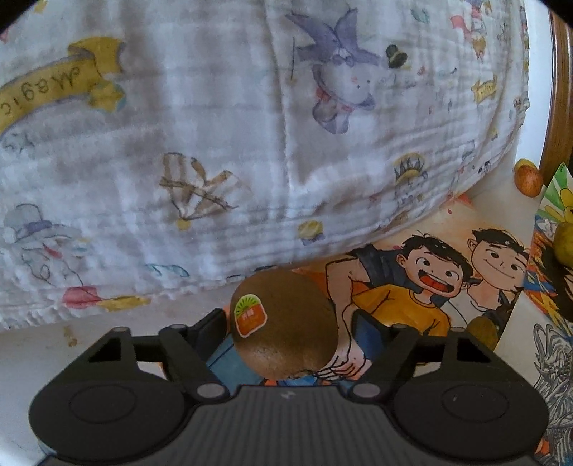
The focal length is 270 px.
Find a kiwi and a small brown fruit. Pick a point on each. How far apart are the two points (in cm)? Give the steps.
Kiwi: pixel (286, 333), depth ≈ 11.3 cm
Small brown fruit: pixel (481, 331), depth ≈ 13.7 cm
Offset in the image plane ≈ 13.1 cm
Depth offset = 13.7 - 11.3 = 2.4 cm
Straight-line distance = sqrt(offset in the image plane^2 + depth offset^2) = sqrt(13.1^2 + 2.4^2) = 13.3 cm
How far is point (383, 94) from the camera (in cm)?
11.8
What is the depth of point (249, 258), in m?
0.137
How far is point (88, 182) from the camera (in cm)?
7.9
